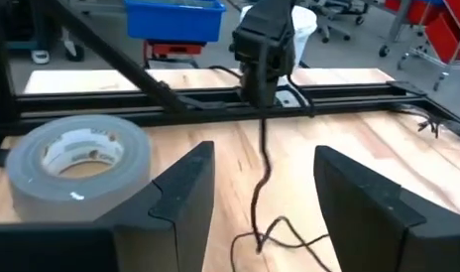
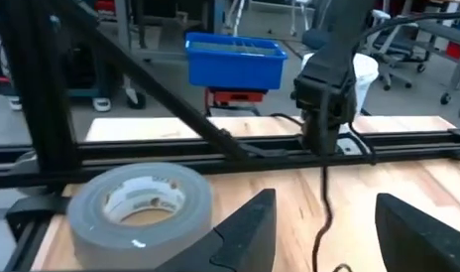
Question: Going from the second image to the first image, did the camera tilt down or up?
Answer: down

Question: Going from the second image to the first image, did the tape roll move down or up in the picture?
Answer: up

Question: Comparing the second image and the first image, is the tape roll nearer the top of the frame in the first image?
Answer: yes

